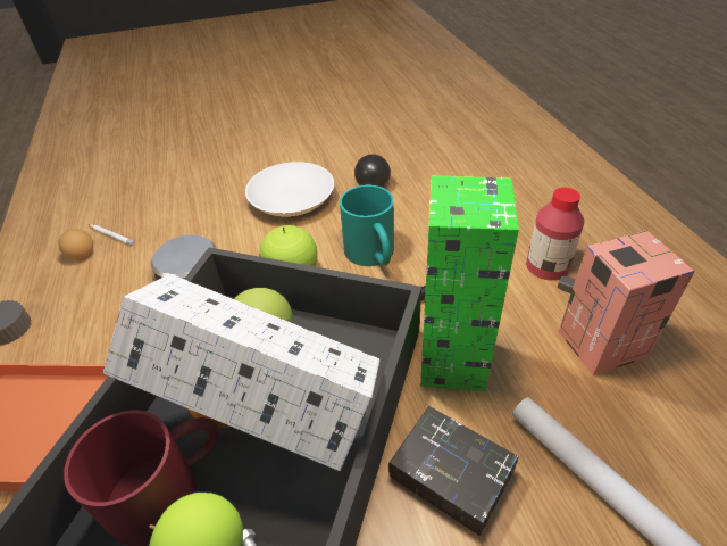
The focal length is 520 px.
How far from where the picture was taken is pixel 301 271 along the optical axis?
0.590 metres

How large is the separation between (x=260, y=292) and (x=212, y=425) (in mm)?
151

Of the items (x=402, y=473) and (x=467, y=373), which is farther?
(x=467, y=373)

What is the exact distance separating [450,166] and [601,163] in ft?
0.802

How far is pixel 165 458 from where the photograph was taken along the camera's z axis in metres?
0.418

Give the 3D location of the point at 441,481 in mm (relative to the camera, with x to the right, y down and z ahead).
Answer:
(68, 182, 456)

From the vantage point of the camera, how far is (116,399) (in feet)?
1.636

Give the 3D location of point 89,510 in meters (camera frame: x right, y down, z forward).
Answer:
(-0.212, 0.183, 0.404)

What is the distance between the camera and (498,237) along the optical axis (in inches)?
16.00

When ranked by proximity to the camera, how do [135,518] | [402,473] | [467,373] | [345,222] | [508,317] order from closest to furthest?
[135,518] < [402,473] < [467,373] < [508,317] < [345,222]

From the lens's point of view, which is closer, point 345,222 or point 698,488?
point 698,488

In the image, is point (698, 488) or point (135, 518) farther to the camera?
point (698, 488)

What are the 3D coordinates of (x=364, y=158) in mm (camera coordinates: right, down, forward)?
(1, -173, 792)

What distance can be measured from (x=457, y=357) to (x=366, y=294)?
0.417 ft

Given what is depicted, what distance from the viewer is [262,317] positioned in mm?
466

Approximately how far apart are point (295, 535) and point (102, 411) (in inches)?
8.27

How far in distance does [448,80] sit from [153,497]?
0.966m

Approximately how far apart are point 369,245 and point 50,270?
44.5 cm

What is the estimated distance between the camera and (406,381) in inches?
22.21

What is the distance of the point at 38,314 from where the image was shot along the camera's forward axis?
66.1 centimetres

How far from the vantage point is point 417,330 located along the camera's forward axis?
59.2 cm

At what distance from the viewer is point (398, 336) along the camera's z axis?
514 mm

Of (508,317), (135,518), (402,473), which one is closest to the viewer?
(135,518)
